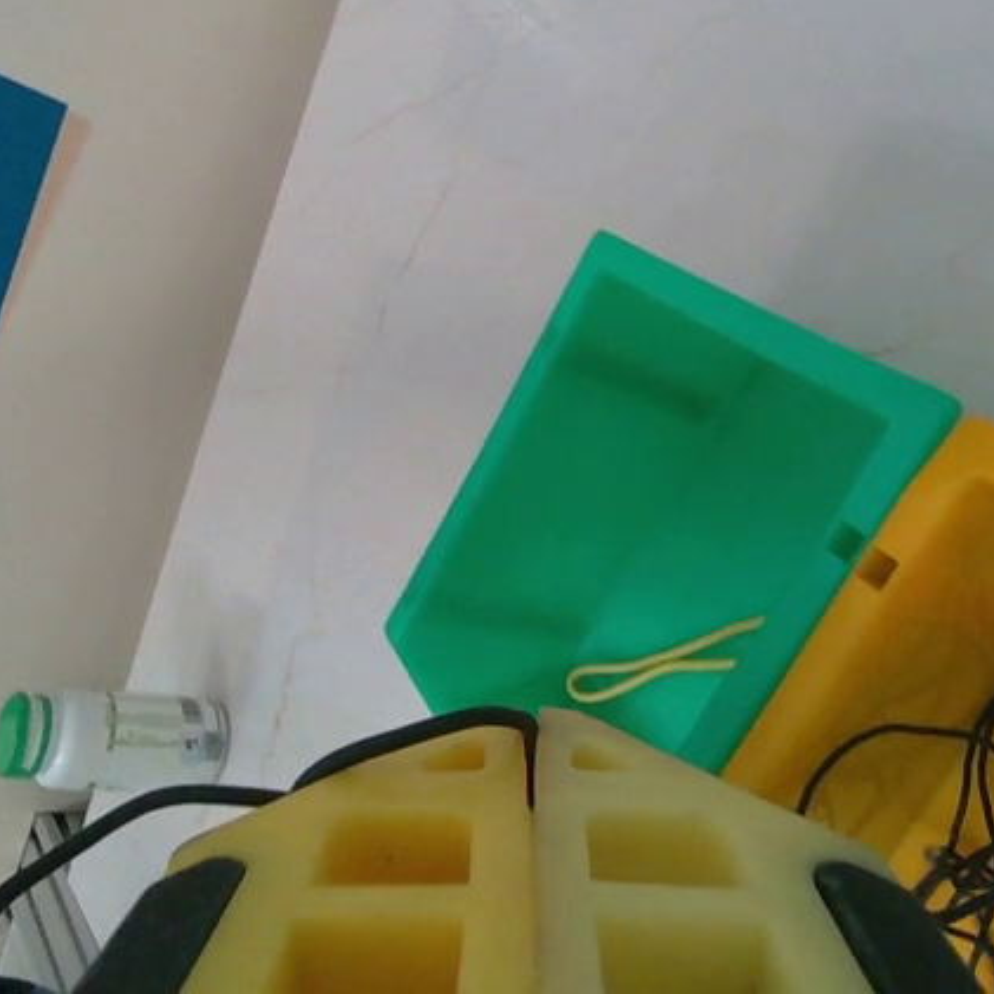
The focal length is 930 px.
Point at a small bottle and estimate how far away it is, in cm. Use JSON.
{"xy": [109, 735], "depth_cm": 45.9}
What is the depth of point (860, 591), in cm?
17.9
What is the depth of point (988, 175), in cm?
26.4
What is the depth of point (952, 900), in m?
0.21
